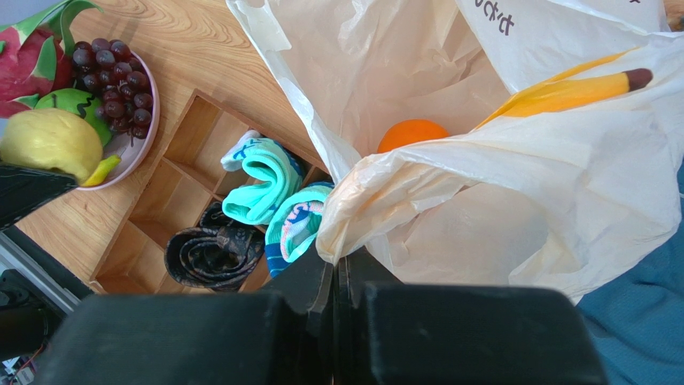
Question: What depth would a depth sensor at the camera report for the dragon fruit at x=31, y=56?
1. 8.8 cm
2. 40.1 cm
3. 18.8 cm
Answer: 2. 40.1 cm

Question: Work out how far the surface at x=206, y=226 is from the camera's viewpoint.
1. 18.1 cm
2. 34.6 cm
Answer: 2. 34.6 cm

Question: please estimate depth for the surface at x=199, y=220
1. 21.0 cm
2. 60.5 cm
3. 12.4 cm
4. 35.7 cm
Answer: 4. 35.7 cm

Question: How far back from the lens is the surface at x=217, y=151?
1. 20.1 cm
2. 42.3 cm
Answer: 2. 42.3 cm

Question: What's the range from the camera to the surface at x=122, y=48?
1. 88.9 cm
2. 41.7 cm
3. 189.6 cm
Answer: 2. 41.7 cm

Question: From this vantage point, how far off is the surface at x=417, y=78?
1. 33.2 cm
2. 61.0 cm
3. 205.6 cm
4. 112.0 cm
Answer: 1. 33.2 cm

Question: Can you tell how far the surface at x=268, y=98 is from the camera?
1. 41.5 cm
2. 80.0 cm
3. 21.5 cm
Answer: 1. 41.5 cm

